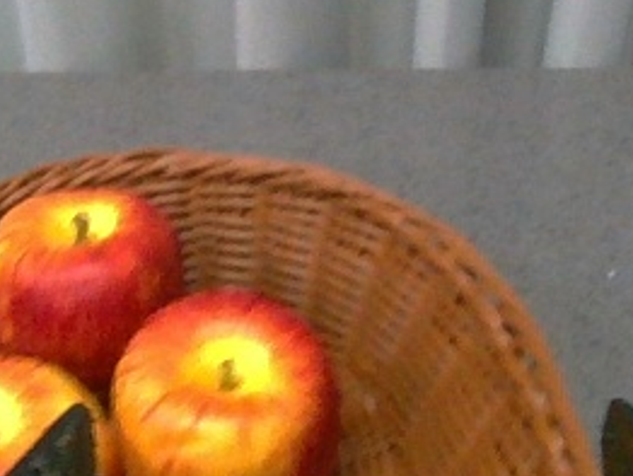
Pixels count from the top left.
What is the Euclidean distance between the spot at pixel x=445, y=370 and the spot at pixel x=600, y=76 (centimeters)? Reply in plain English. Somewhere around 34.5 cm.
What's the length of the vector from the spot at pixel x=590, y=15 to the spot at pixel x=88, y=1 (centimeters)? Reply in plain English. About 30.2 cm, straight-line.
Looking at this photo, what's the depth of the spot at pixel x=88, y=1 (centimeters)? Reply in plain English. Its depth is about 57.5 cm.
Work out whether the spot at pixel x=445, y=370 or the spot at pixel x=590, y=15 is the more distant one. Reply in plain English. Looks like the spot at pixel x=590, y=15.
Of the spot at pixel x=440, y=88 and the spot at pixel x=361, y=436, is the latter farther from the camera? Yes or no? No
